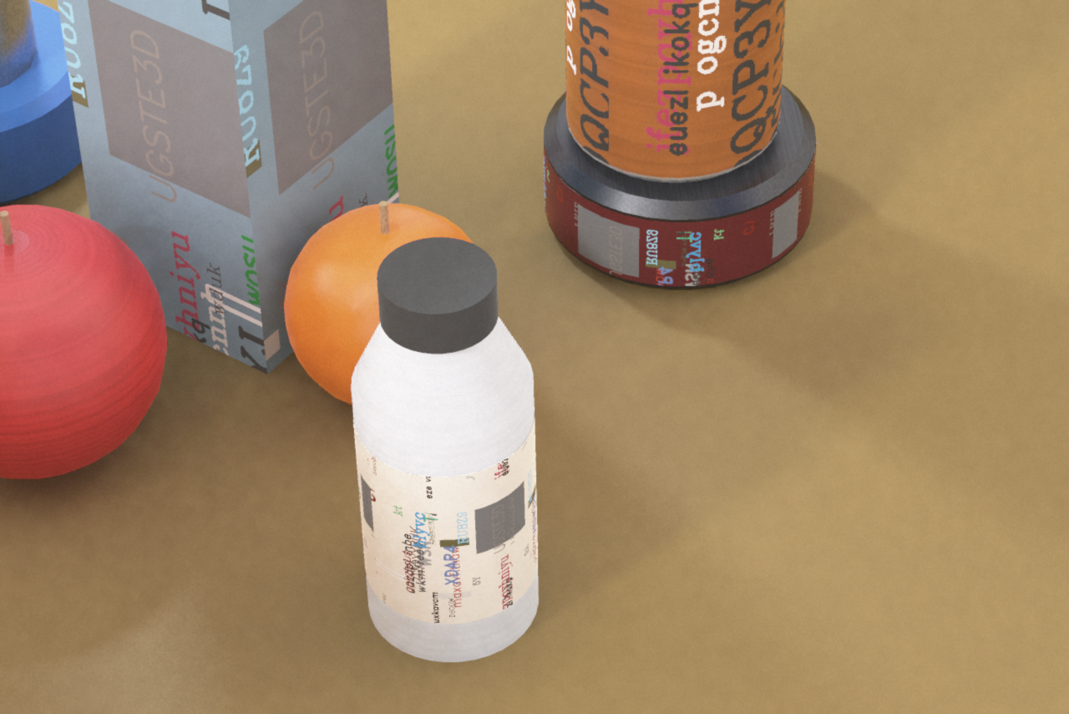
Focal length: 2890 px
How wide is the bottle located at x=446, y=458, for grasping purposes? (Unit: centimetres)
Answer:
5 cm
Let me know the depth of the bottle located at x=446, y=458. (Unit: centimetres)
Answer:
73 cm
